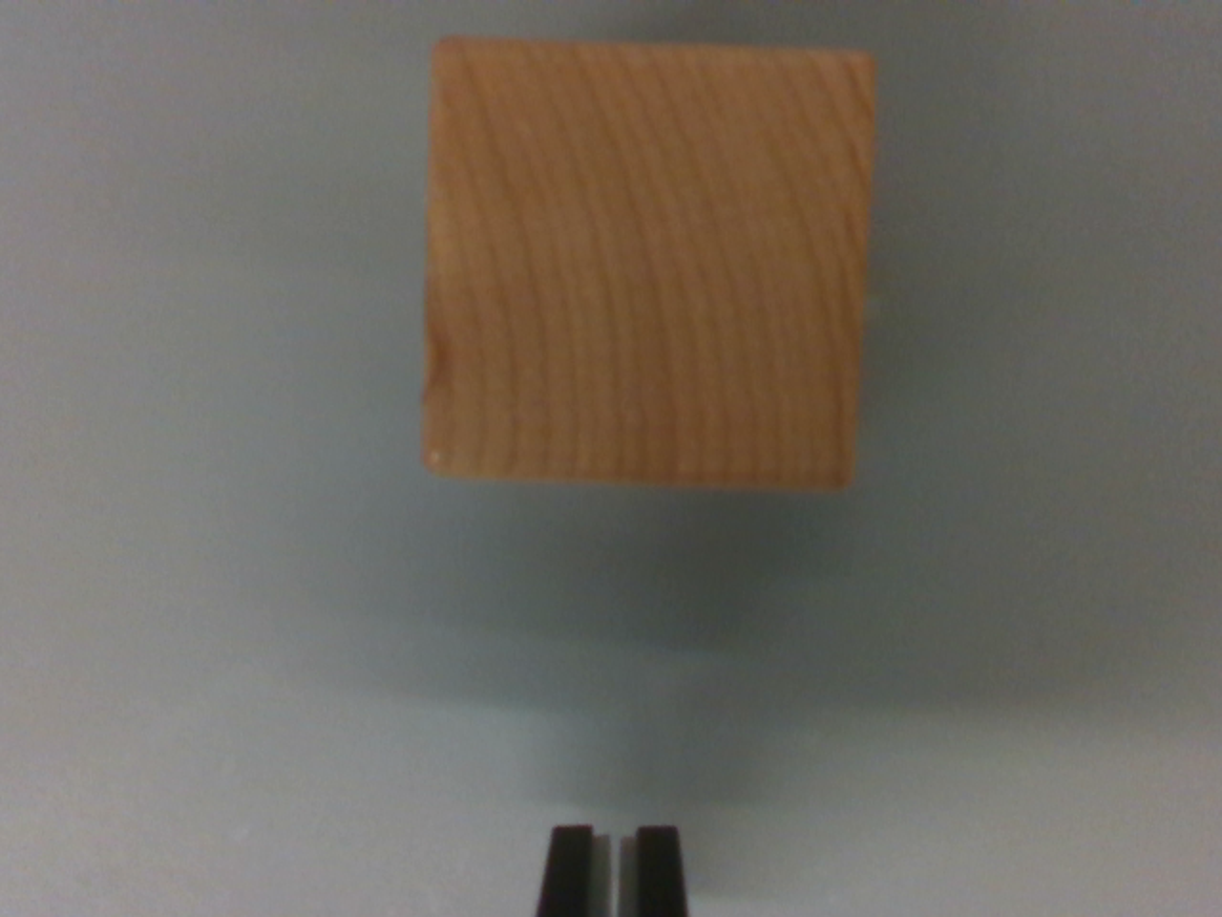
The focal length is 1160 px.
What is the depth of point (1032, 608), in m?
0.160
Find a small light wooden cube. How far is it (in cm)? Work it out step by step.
Location: (652, 209)
Edge pixels: (429, 256), (866, 271)
Span in the image = √((866 - 429)² + (271 - 256)²) = 437 px
Real span ≈ 4.3 cm
Depth = focal length · real span / span in the image = 1160 · 4.3 / 437 = 11.4 cm
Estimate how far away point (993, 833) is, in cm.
16.2
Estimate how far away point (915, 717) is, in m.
0.161
